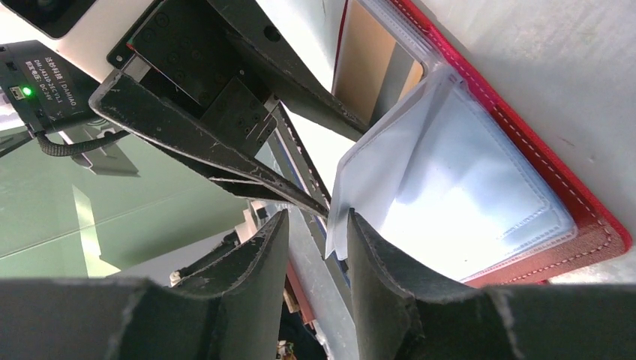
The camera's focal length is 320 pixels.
The gap from the gripper tips to the red card holder at (x=601, y=241) is around 10.1 cm.
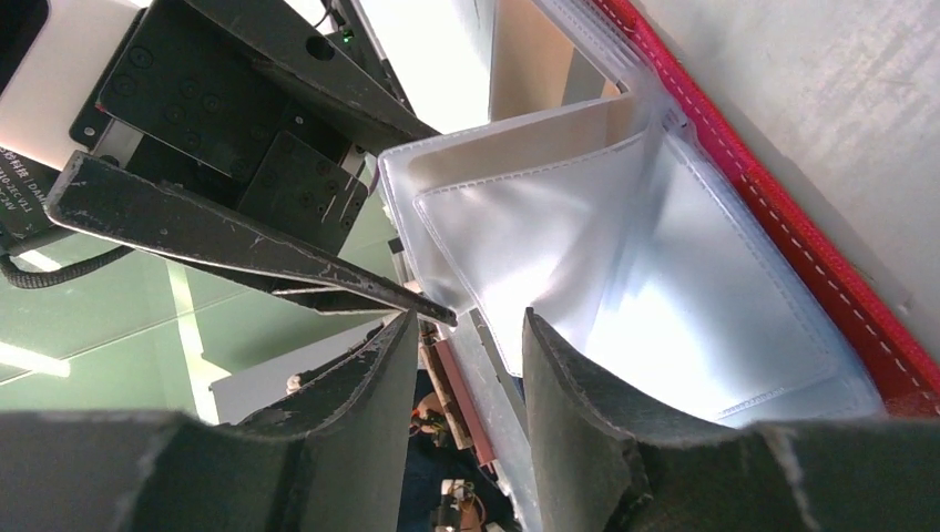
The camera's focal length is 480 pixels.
The gap from the gripper tips to the red card holder at (x=899, y=362) is around 10.1 cm.
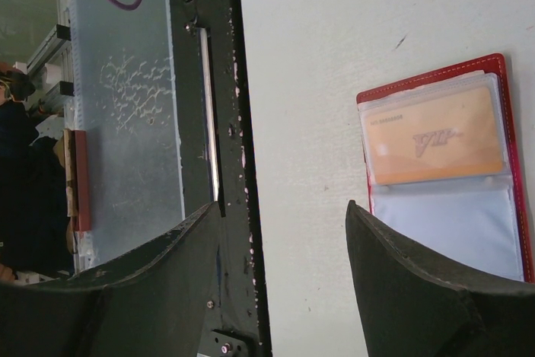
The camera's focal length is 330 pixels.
The gap from the gripper tips to the wallet at (x=442, y=160) is around 13.5 cm.
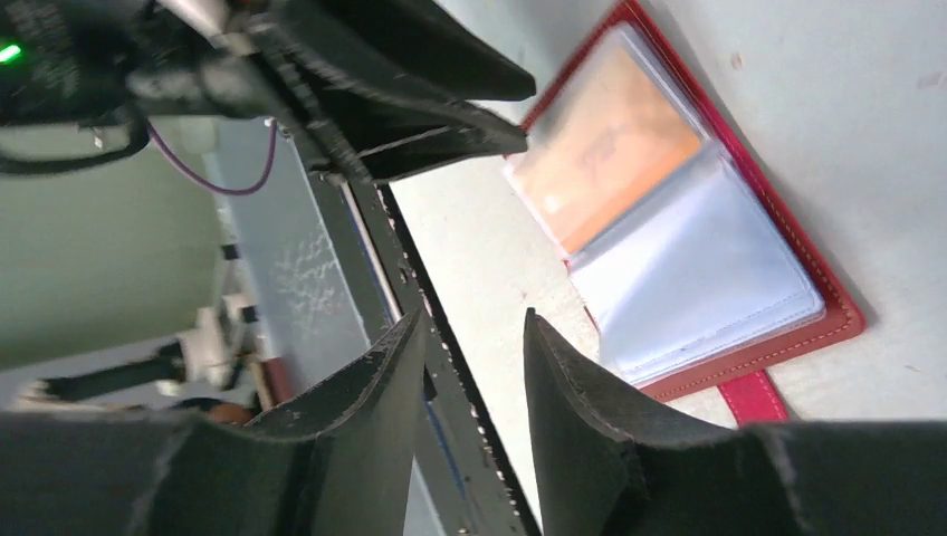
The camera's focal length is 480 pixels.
The gap from the gripper tips to the red card holder at (x=840, y=324) is around 12.5 cm.
